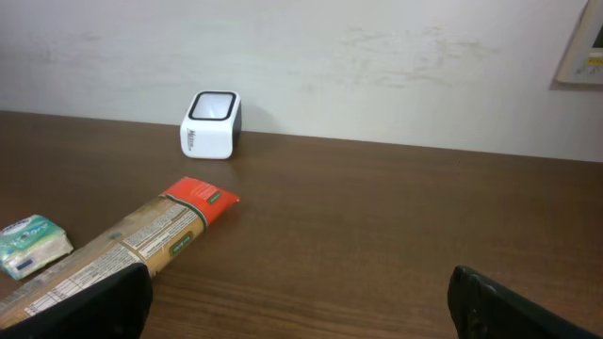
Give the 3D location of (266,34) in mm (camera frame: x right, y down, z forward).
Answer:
(-58, -240, 546)

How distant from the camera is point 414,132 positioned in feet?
1.899

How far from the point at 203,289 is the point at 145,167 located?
296 millimetres

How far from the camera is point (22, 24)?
63.2 cm

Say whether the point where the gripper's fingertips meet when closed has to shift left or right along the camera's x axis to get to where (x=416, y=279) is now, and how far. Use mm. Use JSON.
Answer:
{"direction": "right", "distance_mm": 123}

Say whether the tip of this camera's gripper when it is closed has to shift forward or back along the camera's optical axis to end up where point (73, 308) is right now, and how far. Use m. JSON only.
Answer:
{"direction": "back", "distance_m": 0.030}

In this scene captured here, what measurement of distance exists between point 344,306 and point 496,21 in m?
0.472

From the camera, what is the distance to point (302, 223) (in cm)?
39.1

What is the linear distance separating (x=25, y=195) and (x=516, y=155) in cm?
81.5

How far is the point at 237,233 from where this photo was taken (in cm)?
37.2

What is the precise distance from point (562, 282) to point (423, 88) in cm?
34.5

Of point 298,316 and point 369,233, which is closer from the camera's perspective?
point 298,316

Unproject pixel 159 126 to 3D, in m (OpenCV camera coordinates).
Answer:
(-0.308, -0.092, 0.675)

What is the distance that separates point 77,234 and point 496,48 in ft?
2.128

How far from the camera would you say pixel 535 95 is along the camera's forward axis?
0.502m

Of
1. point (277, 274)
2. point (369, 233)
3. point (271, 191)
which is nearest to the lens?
point (277, 274)

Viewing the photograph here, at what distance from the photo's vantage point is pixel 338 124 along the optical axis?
1.978 feet

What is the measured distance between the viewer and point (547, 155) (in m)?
0.549

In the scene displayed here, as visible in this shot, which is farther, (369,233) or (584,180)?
(584,180)

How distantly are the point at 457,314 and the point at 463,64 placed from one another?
0.516 m

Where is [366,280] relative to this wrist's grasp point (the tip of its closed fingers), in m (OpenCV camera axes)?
(0.070, 0.080, 0.218)

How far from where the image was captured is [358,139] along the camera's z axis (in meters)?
0.610

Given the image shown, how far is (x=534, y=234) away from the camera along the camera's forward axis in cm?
38.0

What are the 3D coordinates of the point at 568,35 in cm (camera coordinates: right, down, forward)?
(40.3, -19.9, 45.3)

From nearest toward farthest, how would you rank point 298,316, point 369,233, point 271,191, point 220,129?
1. point 298,316
2. point 369,233
3. point 271,191
4. point 220,129

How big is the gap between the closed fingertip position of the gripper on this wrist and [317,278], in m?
0.234

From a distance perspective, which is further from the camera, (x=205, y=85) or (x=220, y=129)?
(x=205, y=85)
